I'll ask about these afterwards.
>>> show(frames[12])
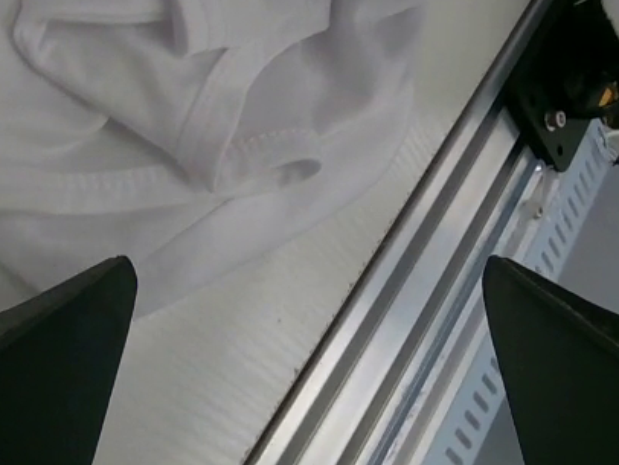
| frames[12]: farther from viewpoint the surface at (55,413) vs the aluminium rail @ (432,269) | aluminium rail @ (432,269) |
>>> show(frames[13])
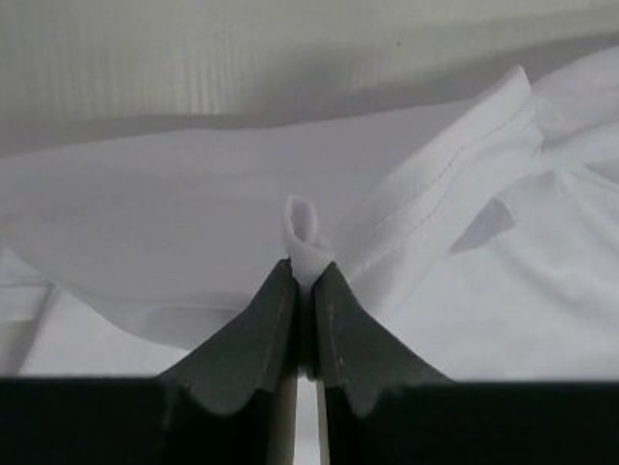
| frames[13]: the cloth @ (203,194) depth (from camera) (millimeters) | 263 |
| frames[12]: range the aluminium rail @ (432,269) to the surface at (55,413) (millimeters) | 224 |
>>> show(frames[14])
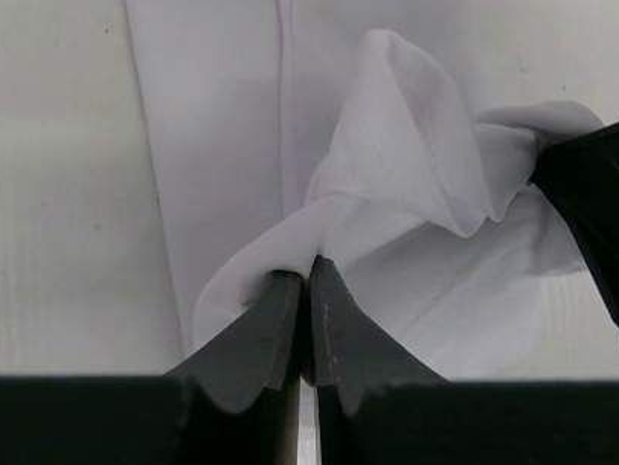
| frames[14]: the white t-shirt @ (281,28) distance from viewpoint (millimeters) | 265 |
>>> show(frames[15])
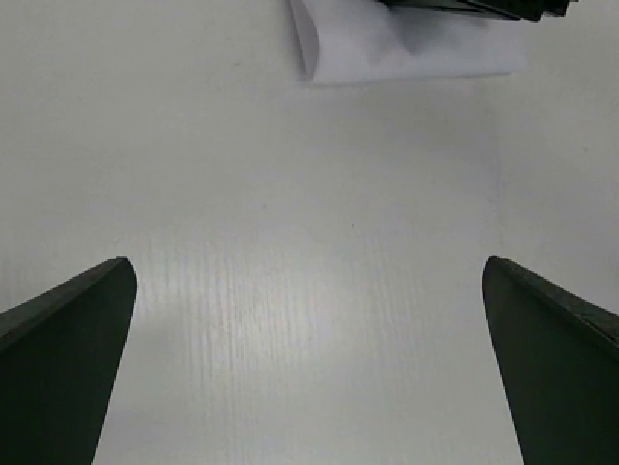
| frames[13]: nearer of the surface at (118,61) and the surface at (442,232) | surface at (442,232) |
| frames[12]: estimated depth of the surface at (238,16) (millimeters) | 221 |
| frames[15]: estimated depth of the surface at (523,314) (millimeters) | 122 |
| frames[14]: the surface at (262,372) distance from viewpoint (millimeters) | 79 |
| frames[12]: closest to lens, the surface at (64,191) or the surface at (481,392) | surface at (64,191) |
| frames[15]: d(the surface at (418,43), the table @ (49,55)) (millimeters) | 210 |
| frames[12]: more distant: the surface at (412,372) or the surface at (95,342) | surface at (412,372) |
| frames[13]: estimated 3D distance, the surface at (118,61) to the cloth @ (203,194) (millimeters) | 66 |
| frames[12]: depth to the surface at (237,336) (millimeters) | 236 |
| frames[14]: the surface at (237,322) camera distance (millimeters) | 100 |
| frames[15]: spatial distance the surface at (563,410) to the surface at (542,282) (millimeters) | 28 |
